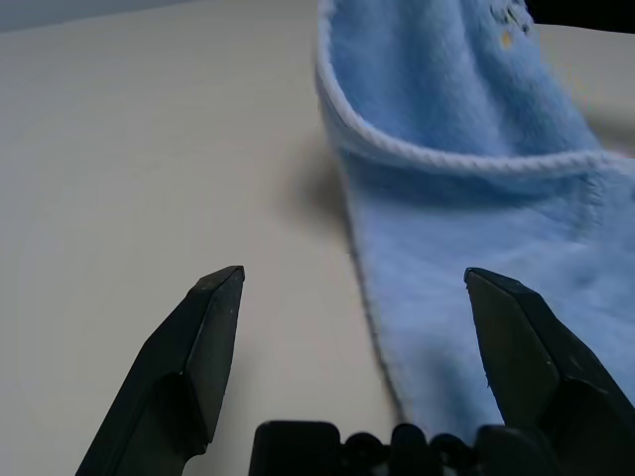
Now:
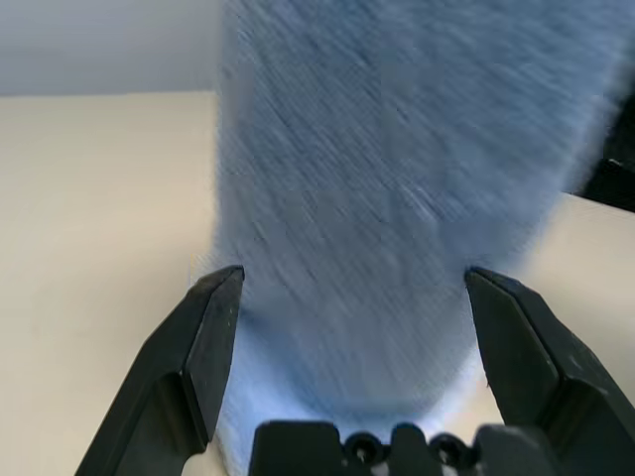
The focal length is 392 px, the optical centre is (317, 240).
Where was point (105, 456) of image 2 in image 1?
on the gripper
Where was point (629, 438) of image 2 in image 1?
on the gripper
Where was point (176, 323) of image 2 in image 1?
on the gripper
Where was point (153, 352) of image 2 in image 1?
on the gripper
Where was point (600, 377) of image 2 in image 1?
on the gripper
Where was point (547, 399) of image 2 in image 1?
on the gripper
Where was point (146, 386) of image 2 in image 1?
on the gripper
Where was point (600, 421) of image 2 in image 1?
on the gripper
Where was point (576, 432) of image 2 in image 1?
on the gripper
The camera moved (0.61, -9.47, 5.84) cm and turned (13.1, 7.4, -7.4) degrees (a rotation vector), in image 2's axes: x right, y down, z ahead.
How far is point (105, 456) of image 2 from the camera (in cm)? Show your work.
Same point in image 1: it moves with the camera, so can't triangulate
Estimated depth ≈ 6.0 cm
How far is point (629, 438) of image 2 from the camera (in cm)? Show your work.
Same point in image 1: it moves with the camera, so can't triangulate
Estimated depth ≈ 6.2 cm
